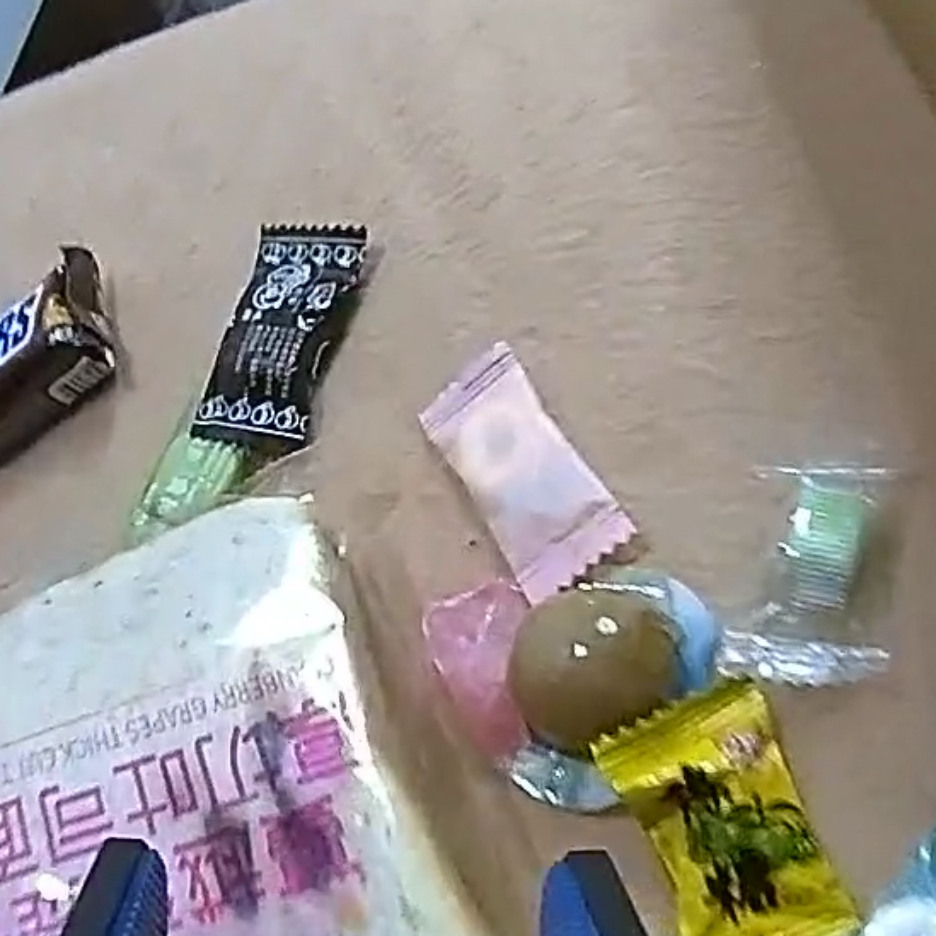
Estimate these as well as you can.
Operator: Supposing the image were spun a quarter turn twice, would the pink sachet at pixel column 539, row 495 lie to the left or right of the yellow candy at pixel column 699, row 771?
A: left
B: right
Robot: B: right
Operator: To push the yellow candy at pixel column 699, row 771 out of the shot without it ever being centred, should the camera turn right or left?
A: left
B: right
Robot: A: left
